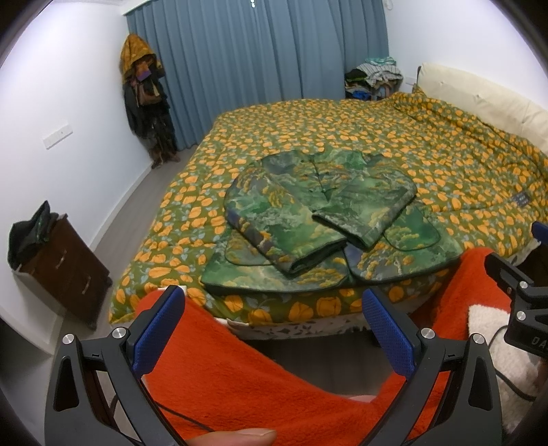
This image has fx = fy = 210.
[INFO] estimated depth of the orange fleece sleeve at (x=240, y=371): 22.5 cm
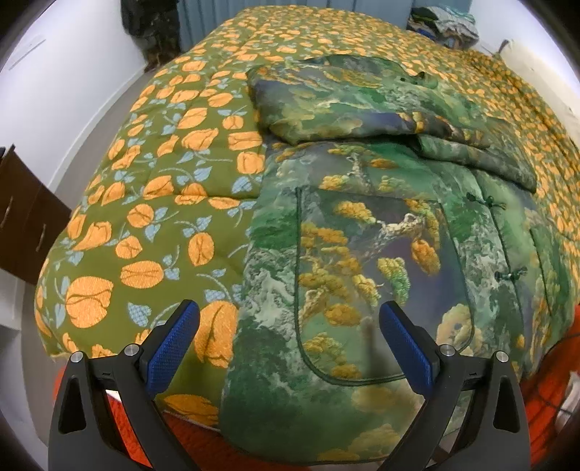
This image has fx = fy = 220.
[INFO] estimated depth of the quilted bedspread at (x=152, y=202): 20.0 cm
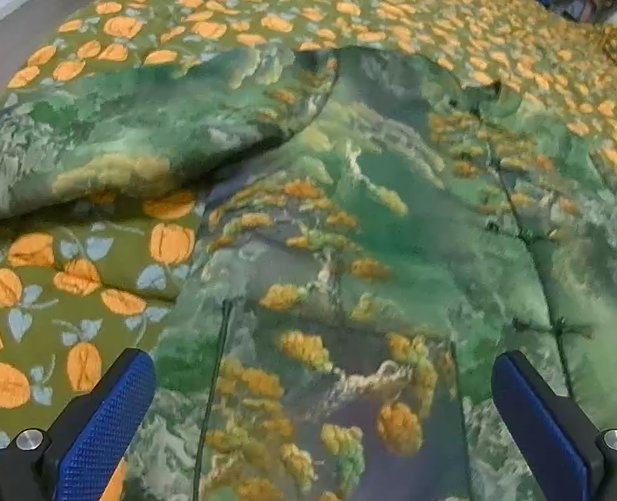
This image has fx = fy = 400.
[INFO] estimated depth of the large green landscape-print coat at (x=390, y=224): 30.4 cm
